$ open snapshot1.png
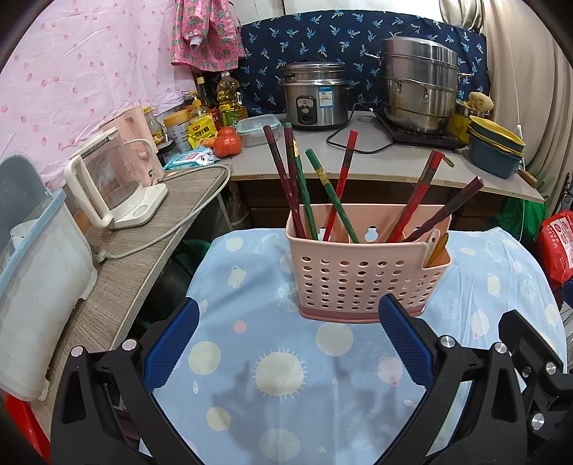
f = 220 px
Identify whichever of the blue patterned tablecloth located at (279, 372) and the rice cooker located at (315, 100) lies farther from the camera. the rice cooker
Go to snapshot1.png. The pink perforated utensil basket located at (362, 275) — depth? about 213mm
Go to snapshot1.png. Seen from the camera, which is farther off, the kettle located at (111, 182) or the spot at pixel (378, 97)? the spot at pixel (378, 97)
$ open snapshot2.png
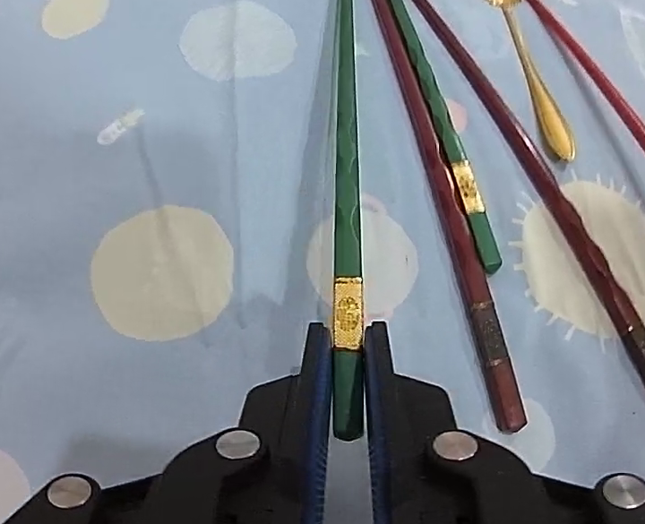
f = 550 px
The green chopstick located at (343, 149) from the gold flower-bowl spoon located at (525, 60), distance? about 103mm
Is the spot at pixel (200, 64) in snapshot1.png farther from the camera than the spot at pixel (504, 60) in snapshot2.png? yes
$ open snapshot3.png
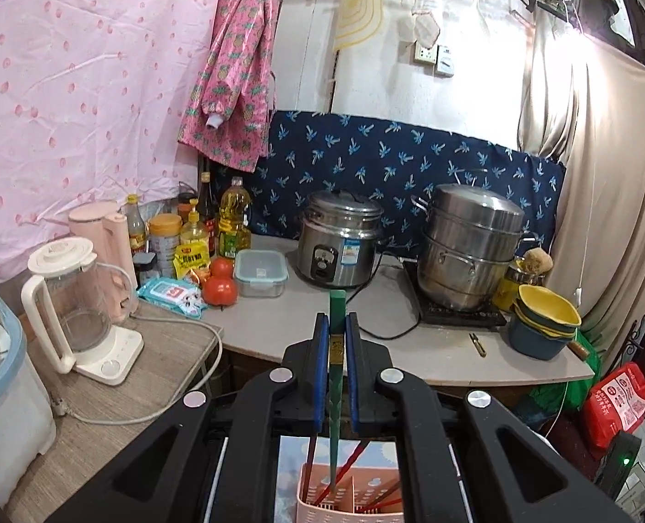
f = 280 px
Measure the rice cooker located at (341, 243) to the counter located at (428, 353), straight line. about 371mm
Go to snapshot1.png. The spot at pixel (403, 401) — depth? about 176mm
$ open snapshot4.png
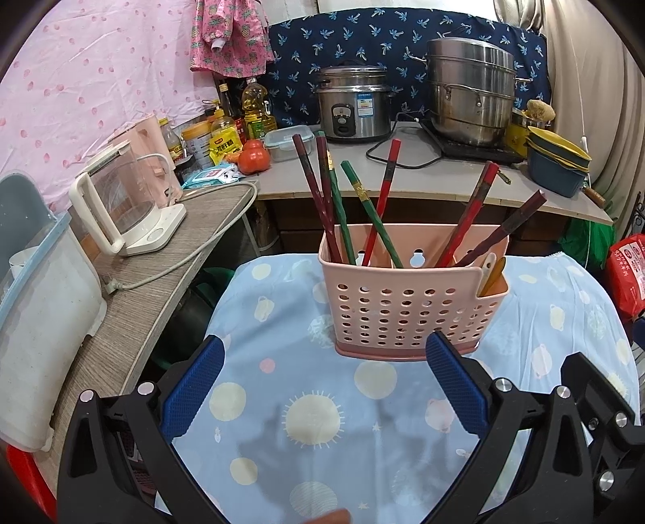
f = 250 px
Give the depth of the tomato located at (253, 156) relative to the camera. about 623mm
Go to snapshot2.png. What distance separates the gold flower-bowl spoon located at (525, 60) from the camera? about 213mm
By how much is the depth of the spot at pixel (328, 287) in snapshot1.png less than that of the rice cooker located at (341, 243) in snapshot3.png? 531mm
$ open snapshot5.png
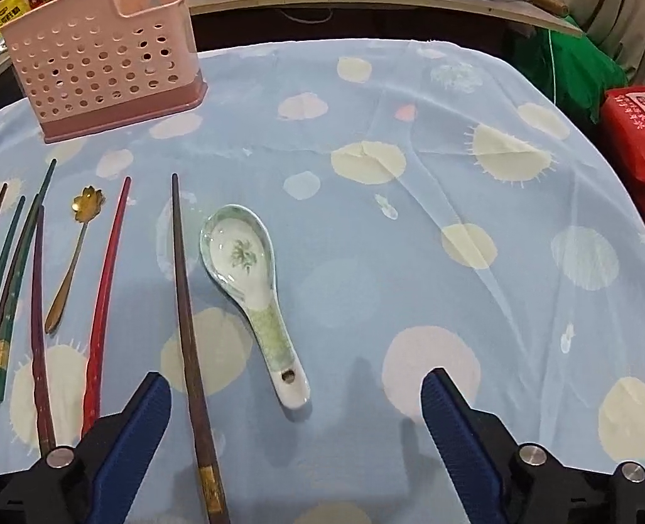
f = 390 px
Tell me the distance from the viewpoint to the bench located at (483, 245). about 210mm
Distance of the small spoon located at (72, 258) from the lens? about 220mm
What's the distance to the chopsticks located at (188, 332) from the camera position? about 182mm
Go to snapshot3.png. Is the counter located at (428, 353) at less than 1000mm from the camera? yes
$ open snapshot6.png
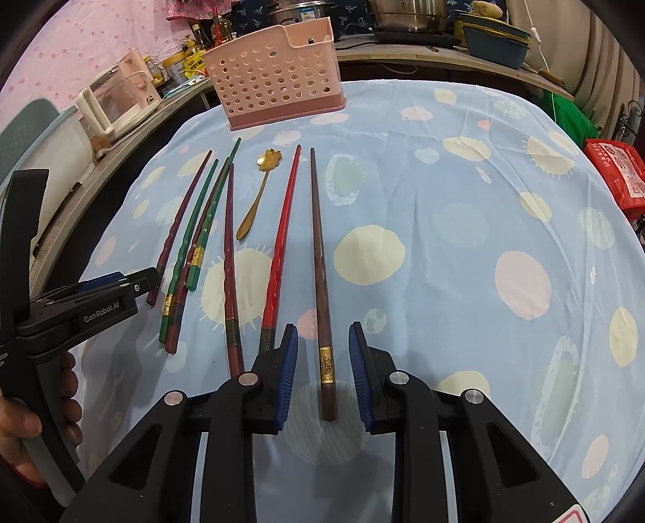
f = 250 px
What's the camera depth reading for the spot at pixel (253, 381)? about 74mm
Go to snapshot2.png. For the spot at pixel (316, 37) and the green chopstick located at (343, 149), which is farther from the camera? the spot at pixel (316, 37)
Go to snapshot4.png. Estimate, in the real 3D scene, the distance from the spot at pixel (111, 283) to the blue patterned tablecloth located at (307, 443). about 408mm
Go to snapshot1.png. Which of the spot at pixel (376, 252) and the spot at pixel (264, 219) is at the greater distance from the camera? the spot at pixel (264, 219)
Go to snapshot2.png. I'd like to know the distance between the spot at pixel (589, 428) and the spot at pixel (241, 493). about 123mm
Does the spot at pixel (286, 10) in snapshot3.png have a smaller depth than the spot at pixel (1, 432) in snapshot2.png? no
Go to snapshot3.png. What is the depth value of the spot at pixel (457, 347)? about 647mm
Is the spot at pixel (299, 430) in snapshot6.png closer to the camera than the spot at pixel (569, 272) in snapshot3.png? yes
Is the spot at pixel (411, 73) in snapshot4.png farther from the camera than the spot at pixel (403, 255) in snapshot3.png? no
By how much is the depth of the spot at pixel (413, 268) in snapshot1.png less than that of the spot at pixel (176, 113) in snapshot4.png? 477mm
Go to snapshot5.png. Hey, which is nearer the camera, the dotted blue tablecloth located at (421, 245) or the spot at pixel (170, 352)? the spot at pixel (170, 352)
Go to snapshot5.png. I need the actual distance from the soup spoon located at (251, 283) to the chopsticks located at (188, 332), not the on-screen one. about 41mm
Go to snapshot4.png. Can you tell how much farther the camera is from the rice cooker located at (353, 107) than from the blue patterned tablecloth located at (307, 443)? about 421mm
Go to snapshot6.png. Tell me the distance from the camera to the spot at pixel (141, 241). about 230mm
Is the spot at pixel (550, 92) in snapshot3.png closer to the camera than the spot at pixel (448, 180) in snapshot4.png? no
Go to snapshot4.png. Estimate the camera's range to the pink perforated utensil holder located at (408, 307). about 209mm
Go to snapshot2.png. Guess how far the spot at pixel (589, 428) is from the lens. about 150mm
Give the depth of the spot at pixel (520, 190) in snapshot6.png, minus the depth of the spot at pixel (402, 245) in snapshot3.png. -946mm
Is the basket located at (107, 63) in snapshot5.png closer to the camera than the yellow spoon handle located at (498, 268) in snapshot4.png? no
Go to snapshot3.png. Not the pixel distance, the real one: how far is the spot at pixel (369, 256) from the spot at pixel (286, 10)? about 1072mm
